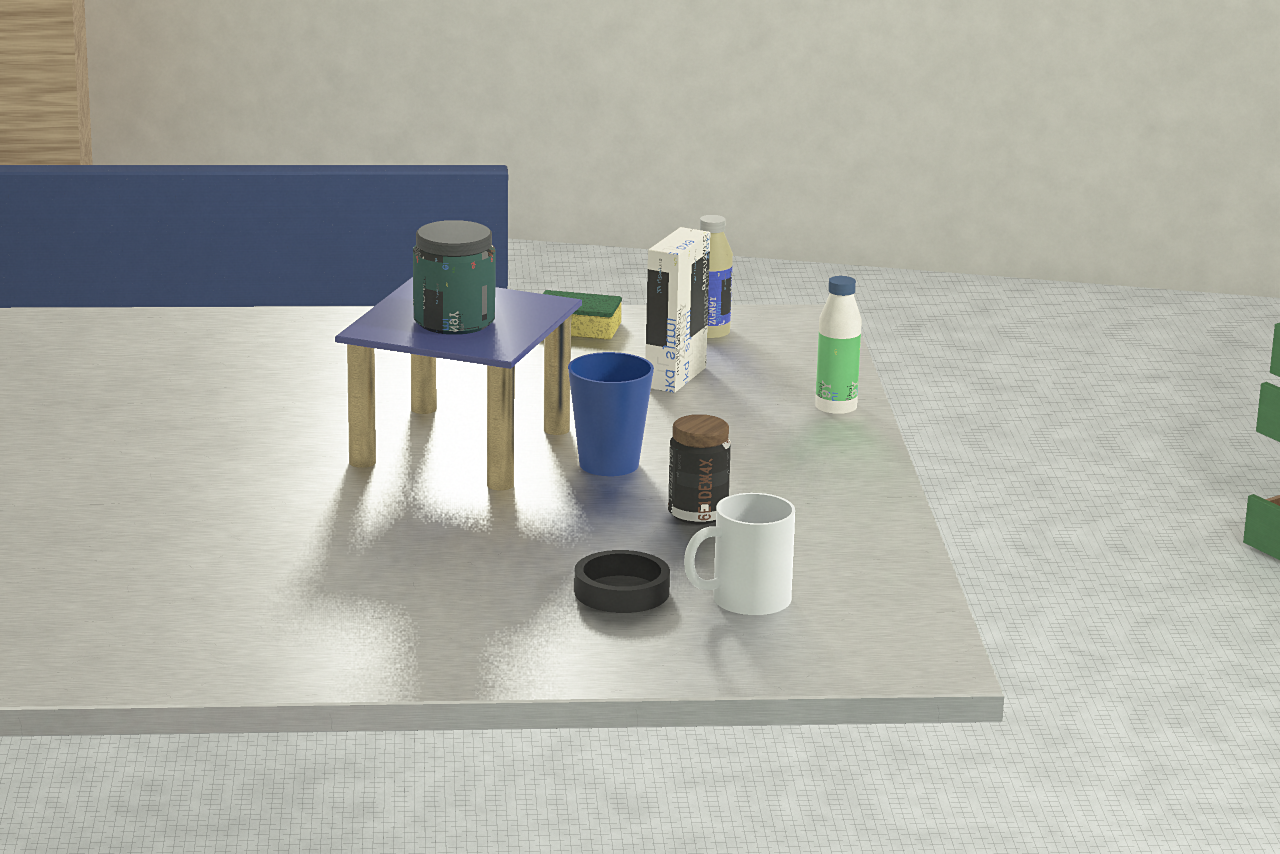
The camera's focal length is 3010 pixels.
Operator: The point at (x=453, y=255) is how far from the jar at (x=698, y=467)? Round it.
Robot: 0.3 metres.
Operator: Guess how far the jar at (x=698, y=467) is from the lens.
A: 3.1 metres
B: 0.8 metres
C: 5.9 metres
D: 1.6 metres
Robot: A: 3.1 metres
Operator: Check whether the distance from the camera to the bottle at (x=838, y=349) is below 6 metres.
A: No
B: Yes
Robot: B: Yes
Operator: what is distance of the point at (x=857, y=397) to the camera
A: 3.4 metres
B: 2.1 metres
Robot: A: 3.4 metres
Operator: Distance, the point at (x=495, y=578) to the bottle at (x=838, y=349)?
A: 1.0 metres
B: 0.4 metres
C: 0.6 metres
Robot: C: 0.6 metres
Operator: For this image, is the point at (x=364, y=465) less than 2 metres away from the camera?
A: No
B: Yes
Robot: A: No
